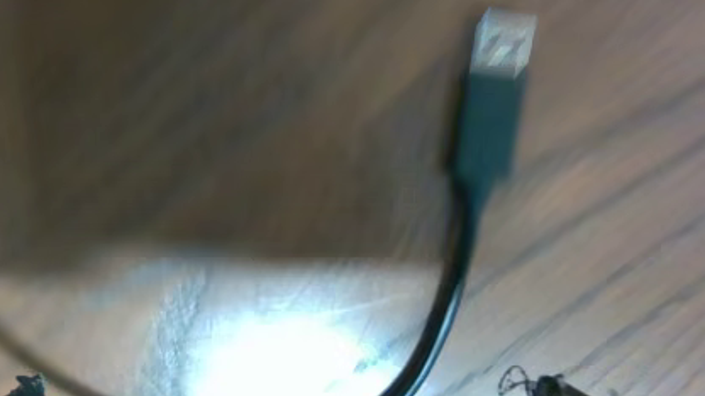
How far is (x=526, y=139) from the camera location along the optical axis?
0.15m

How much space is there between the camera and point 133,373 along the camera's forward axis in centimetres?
13.8

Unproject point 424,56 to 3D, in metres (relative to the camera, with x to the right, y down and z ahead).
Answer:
(0.017, -0.035, 0.143)

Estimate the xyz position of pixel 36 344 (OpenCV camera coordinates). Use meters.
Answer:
(-0.084, 0.039, 0.133)

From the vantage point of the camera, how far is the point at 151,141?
134 mm

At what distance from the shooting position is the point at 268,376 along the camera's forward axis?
0.14m

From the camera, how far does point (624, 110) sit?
15.2cm

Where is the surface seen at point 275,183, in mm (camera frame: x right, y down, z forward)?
(-20, -4, 140)

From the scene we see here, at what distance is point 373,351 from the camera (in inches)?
5.82

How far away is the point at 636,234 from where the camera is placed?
15.6 cm

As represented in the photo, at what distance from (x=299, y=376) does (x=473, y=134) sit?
0.256 feet

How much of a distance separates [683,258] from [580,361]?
0.04m

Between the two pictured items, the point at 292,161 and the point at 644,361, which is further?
the point at 644,361

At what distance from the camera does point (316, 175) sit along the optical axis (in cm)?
14.1

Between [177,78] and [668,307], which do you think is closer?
[177,78]

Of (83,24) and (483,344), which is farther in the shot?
(483,344)

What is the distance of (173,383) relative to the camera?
140 millimetres

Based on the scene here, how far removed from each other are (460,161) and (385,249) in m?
0.03

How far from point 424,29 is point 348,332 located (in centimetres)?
8.0

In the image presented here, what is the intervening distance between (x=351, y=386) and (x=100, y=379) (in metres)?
0.07
